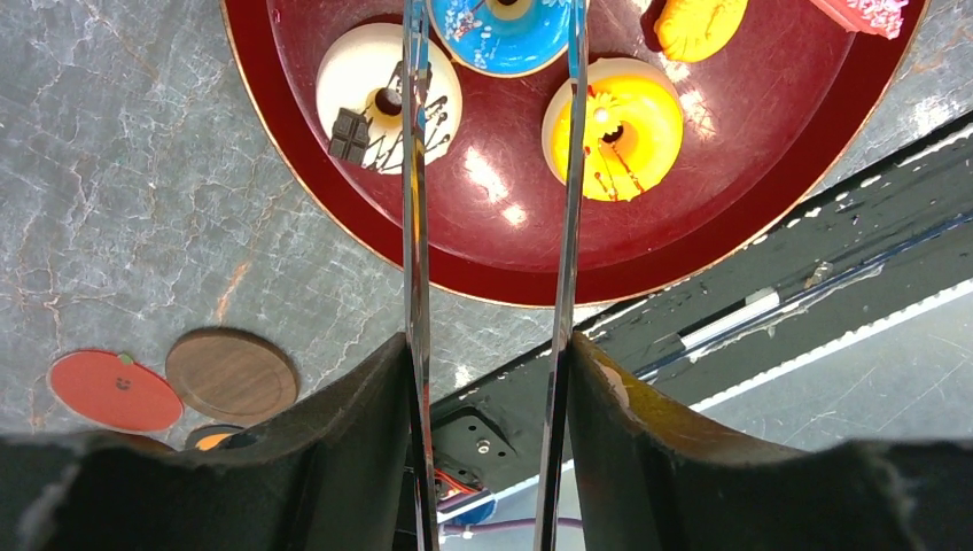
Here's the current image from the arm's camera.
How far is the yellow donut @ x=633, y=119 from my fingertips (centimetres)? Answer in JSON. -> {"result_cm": 14.1}
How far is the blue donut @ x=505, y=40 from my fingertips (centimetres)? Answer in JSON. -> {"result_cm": 13.1}
